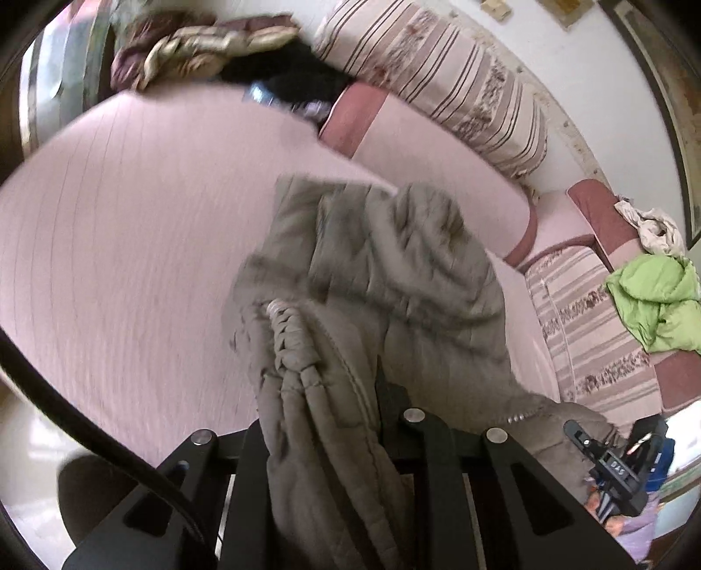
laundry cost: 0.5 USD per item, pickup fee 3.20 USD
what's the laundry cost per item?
The laundry cost is 0.5 USD per item.

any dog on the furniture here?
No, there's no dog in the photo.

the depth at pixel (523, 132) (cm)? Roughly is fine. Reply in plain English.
That's 57cm.

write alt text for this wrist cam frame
A black gripper holds up a grey-brown quilted garment over a pale pink sofa with striped cushions.

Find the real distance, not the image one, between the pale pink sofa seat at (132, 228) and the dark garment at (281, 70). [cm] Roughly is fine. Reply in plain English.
Close to 62cm.

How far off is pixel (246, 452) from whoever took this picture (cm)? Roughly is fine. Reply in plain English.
I'd estimate 6cm.

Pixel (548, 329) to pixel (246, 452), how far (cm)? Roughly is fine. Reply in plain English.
It comes to 95cm.

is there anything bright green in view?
Yes, there's a bright green piece of fabric on the right side.

